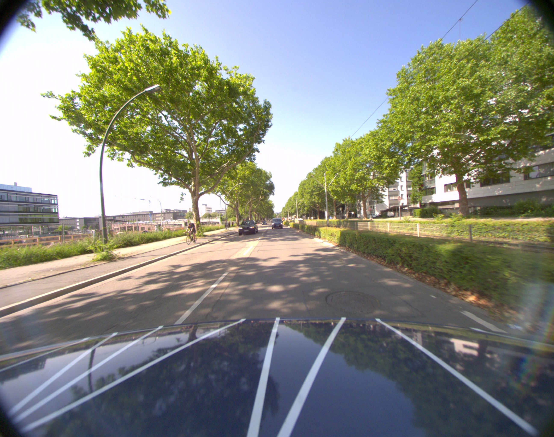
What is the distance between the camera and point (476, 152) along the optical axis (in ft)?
72.5

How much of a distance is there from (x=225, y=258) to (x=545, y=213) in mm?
29135

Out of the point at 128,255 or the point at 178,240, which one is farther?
the point at 178,240

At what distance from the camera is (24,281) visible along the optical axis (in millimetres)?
6514

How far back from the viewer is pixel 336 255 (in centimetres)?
816

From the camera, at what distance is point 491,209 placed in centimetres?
2356

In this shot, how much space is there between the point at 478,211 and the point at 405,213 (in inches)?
697

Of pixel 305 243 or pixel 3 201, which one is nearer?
pixel 305 243

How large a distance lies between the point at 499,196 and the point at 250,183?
131ft

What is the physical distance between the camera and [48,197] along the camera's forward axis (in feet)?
259

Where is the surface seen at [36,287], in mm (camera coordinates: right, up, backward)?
(-7424, -2039, -5980)

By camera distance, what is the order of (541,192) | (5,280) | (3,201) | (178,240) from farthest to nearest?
(3,201)
(541,192)
(178,240)
(5,280)

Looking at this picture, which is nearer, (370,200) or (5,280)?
(5,280)

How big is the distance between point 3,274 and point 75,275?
3.53 m

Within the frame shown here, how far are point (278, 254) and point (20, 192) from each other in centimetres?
11258

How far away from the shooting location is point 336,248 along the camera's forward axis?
976 centimetres

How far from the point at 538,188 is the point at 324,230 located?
32.7 m

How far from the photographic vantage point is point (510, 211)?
21.6 meters

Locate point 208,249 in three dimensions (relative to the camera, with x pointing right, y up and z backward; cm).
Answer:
(-462, -192, -1299)

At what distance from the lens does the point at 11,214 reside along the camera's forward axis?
6802cm

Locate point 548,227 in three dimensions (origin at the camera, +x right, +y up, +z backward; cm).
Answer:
(1010, -26, -727)

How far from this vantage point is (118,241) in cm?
1444

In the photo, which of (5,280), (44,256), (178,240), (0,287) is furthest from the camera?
(178,240)
